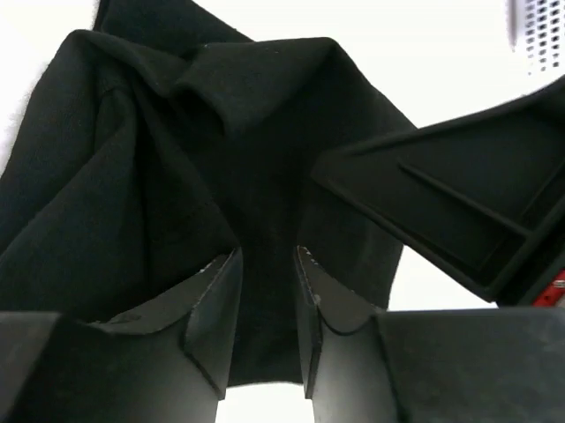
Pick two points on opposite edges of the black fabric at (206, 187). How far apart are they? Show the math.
Actual size ≈ 20.5 cm
Endpoints: (21, 127), (399, 251)
Apparent size = sqrt((399 - 21)^2 + (251 - 127)^2) = 398 px
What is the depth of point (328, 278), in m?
0.103
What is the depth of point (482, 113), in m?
0.111
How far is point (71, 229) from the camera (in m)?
0.117
